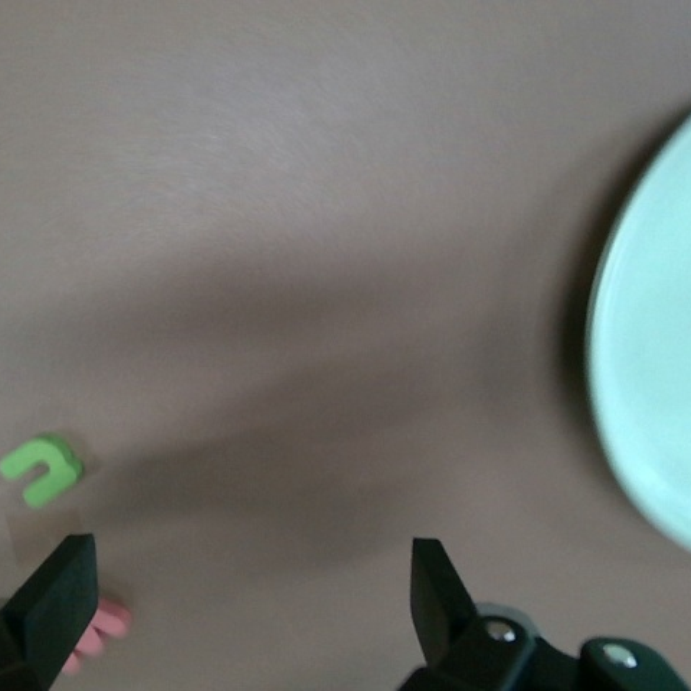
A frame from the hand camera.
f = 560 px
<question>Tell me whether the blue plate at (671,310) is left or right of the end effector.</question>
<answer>right</answer>
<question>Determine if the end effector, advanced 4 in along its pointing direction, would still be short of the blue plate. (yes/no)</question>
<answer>no</answer>
